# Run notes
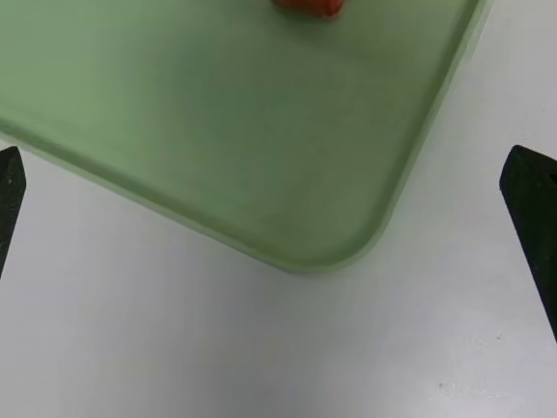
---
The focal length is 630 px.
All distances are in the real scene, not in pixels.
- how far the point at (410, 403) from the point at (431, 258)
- approximately 62 millimeters
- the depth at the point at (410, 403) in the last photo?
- approximately 273 millimeters
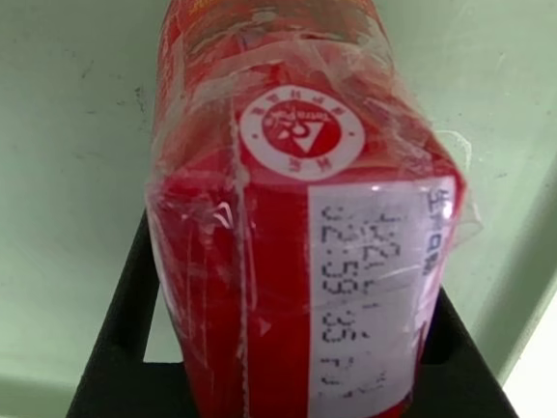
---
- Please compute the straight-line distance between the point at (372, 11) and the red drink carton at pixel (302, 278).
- approximately 55 millimeters
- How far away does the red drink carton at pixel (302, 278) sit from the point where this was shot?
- approximately 61 millimeters
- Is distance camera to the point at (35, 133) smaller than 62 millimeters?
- no
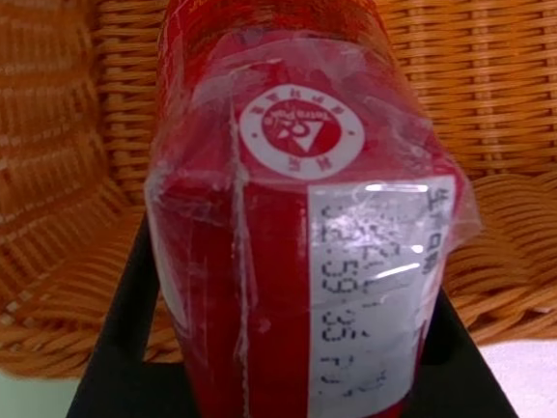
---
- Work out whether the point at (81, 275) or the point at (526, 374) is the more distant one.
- the point at (526, 374)
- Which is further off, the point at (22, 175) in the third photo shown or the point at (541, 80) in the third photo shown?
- the point at (541, 80) in the third photo shown
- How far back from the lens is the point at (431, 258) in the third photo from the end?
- approximately 271 millimeters
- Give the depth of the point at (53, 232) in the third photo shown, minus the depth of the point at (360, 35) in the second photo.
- 127 millimeters
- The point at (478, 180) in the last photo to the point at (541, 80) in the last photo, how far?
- approximately 44 millimeters
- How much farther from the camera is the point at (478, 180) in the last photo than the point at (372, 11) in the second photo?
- 146 millimeters
